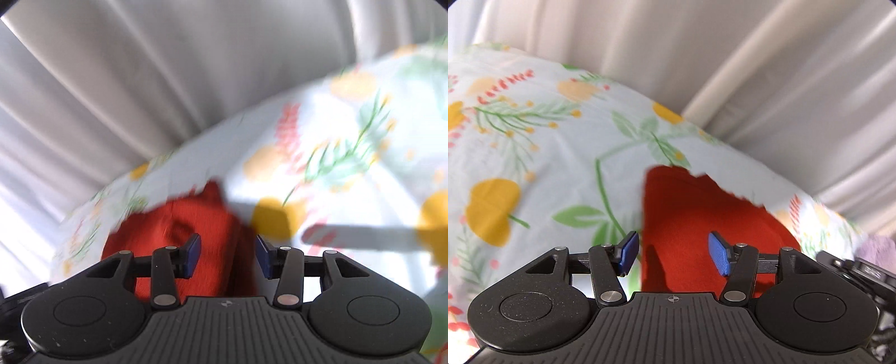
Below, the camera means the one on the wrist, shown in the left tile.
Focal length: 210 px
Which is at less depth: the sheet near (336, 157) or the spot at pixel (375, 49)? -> In the comparison between the sheet near (336, 157) and the spot at pixel (375, 49), the closer to the camera is the sheet near (336, 157).
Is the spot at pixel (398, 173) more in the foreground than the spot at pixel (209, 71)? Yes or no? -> Yes
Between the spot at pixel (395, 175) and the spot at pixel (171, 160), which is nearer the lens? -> In this photo, of the spot at pixel (171, 160) and the spot at pixel (395, 175), the one closer to the camera is the spot at pixel (395, 175).
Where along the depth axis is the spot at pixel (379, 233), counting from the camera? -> In this image, the depth of the spot at pixel (379, 233) is roughly 5.8 inches.
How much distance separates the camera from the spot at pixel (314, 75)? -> In camera coordinates, the spot at pixel (314, 75) has a depth of 12.8 inches.
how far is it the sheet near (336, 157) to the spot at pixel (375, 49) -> The 3D distance between the sheet near (336, 157) and the spot at pixel (375, 49) comes to 10.7 inches.
